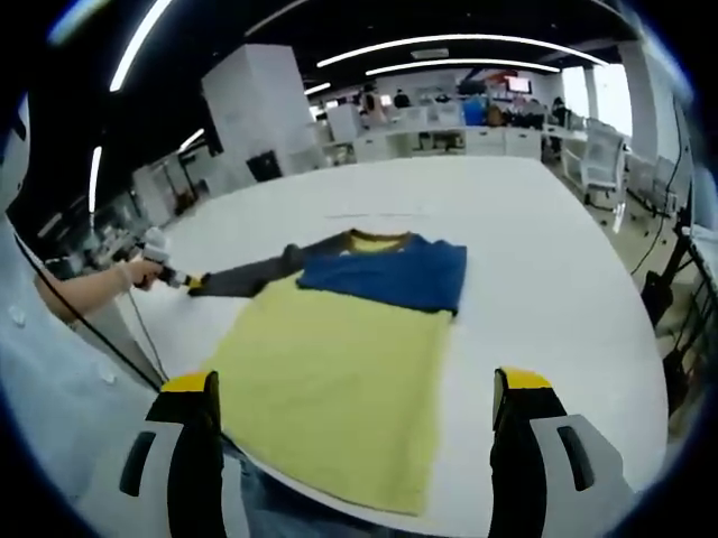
spatial distance the point at (230, 165) to the point at (276, 195) (millimetres) = 2733
dist the point at (233, 213) to the point at (331, 414) (millimetres) = 1078
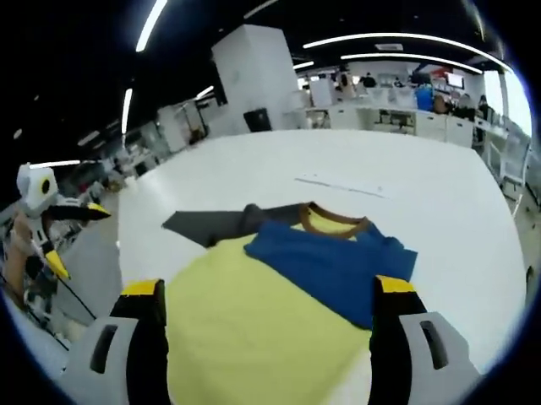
spatial distance the point at (141, 241) to the point at (328, 108) (millimetres) = 2423
dist the point at (188, 205) to the point at (243, 239) (millimetres) = 320
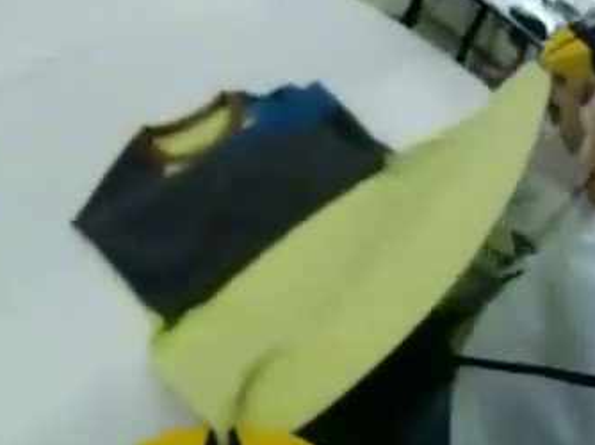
spatial distance the point at (79, 419) to the point at (220, 132) (millimetres) = 333
dist the point at (57, 180) to the point at (236, 145) (millimetres) = 203
